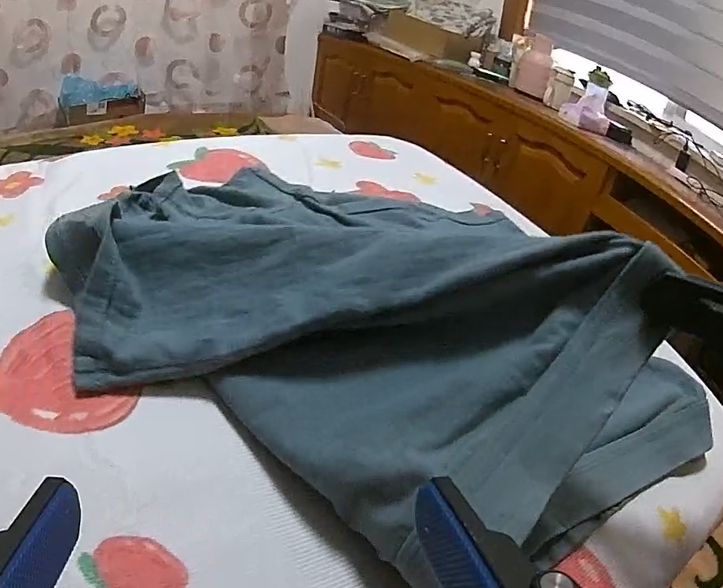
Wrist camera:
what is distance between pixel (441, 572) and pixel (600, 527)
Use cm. The distance is about 13.5 cm.
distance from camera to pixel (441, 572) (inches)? Maybe 3.6 in.
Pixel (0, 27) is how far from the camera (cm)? Pixel (0, 27) sits about 132.5 cm away.
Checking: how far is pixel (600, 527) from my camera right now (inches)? 7.2 in.
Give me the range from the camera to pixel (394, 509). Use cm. Roughly 14.3 cm from the viewpoint.
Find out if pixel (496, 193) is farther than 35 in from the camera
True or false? true
